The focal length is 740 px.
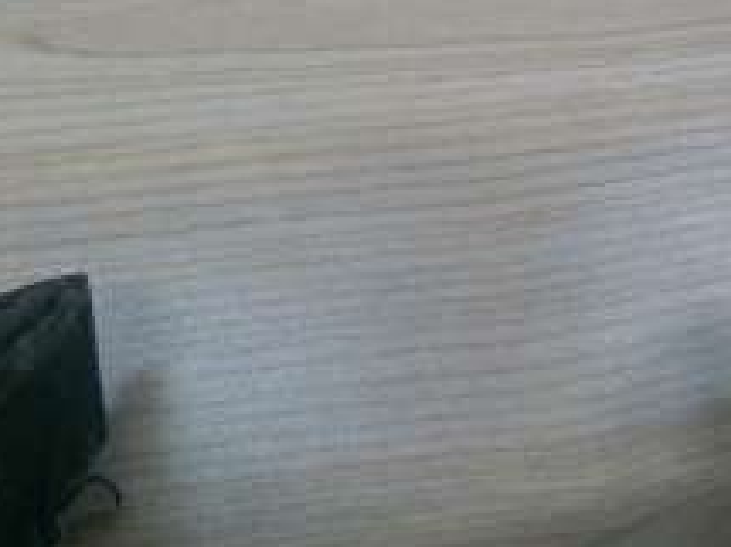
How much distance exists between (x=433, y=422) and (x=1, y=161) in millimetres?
82

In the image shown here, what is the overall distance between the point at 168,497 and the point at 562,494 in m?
0.054

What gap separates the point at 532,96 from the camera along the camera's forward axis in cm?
12.6

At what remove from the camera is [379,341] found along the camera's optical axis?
0.109 meters

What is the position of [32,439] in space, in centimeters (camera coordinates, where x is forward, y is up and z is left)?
(7.5, -1.7, 3.4)

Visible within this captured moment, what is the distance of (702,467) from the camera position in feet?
0.330

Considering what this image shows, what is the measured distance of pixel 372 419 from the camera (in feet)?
0.342

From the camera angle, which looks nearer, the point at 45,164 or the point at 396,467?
the point at 396,467

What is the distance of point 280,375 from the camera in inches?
4.21

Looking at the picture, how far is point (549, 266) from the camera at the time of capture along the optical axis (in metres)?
0.113

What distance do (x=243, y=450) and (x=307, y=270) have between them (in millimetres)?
29

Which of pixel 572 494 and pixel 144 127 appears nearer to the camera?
pixel 572 494

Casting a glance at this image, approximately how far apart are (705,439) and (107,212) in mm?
96

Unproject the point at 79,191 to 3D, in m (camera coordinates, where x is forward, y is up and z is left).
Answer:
(0.120, 0.013, 0.046)

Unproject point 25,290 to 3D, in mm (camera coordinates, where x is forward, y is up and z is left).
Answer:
(84, -2, 39)

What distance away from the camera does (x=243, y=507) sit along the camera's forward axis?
10.0 cm

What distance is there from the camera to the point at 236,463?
102 mm

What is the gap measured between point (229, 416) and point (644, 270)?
6.6 cm

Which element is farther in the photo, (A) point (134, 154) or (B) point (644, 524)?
(A) point (134, 154)

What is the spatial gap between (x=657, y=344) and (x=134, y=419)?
0.077 m

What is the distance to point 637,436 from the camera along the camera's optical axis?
0.103m
